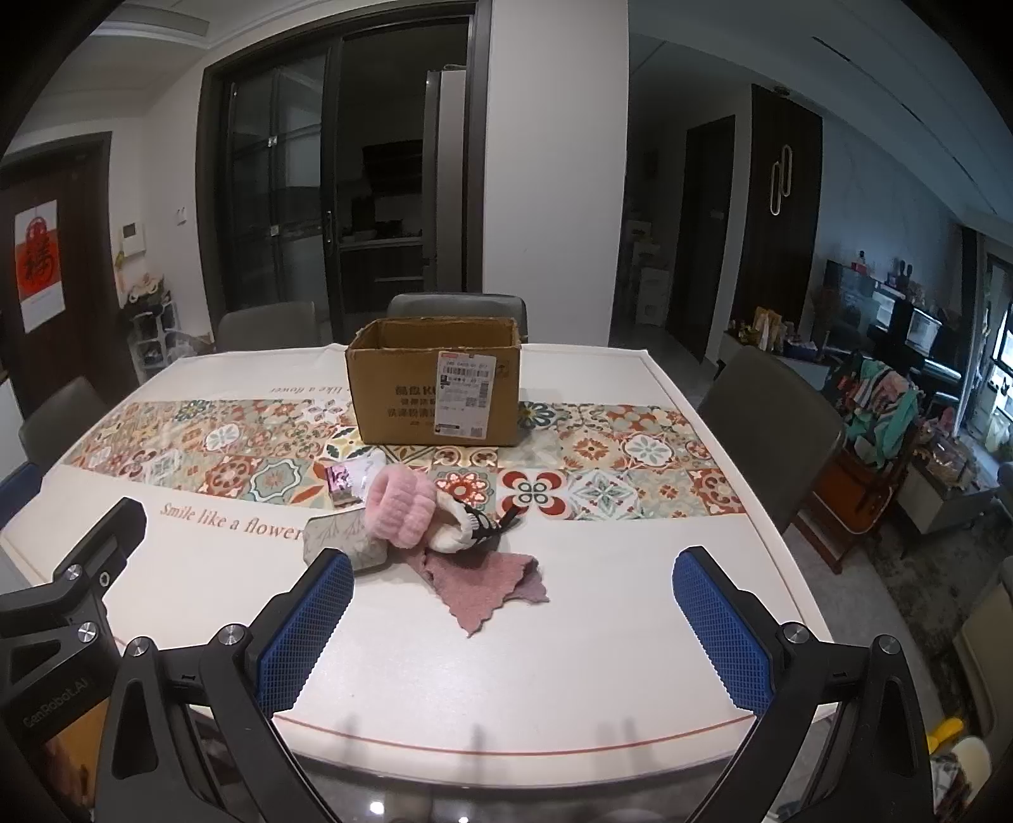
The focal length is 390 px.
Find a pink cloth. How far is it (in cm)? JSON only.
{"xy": [473, 581], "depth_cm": 36.2}
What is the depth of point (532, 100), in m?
1.165
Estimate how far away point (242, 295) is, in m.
1.722
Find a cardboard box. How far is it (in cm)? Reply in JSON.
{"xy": [392, 358], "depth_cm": 48.5}
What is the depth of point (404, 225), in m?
3.415
